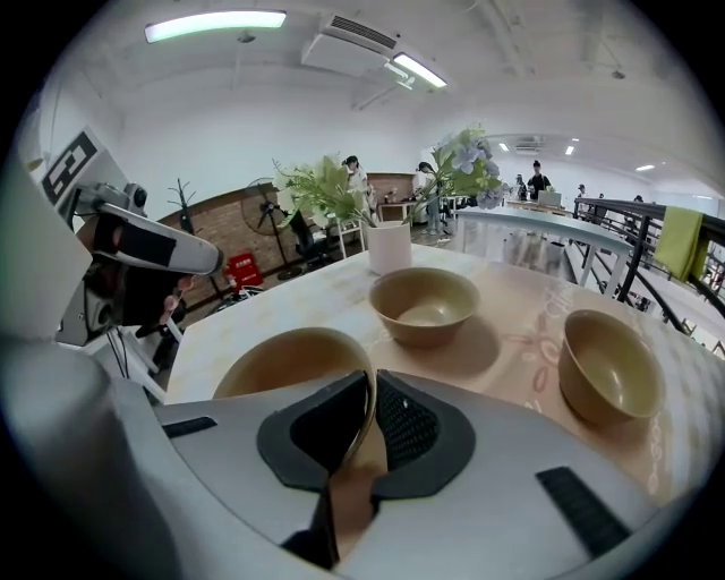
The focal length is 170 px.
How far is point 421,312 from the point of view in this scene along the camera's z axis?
0.207 m

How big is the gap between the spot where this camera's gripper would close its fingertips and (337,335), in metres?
0.039

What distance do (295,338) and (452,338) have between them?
149 mm

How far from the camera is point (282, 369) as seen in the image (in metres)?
0.136

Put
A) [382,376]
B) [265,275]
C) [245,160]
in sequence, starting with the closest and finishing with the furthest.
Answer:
[382,376]
[245,160]
[265,275]

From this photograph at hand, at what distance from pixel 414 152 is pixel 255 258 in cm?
406.6

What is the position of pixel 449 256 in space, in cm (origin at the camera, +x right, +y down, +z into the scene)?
(17.9, -7.4, 36.7)

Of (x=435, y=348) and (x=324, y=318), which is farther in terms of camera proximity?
(x=324, y=318)

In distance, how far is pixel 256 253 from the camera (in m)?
2.391

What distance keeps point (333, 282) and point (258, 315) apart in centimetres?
14.6

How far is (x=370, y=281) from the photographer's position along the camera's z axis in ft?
1.008

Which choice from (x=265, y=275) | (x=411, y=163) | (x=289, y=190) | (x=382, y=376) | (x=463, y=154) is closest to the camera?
(x=382, y=376)

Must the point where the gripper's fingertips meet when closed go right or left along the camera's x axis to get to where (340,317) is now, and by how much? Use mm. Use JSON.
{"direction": "left", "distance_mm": 33}

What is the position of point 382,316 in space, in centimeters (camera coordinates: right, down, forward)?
(1.0, 2.4, 14.4)

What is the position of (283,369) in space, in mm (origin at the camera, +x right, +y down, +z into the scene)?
(-78, 73, 137)

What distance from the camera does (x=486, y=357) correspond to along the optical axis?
0.139 metres

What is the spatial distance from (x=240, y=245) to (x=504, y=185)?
9.874 ft

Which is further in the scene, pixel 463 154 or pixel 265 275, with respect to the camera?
pixel 265 275

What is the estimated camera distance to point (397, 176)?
3374mm

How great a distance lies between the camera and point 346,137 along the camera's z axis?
8.070 ft

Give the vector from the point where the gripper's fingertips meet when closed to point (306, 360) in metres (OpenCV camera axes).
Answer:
(-0.050, 0.011, 0.034)

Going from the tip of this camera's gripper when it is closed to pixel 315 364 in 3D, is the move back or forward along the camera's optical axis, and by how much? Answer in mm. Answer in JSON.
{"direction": "forward", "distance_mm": 35}

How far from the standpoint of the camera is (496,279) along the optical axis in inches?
10.10

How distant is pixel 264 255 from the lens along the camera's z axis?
2.478 metres

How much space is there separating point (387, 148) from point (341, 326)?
13.403 ft

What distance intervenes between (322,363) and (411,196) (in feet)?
14.581

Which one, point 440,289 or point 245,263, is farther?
point 245,263
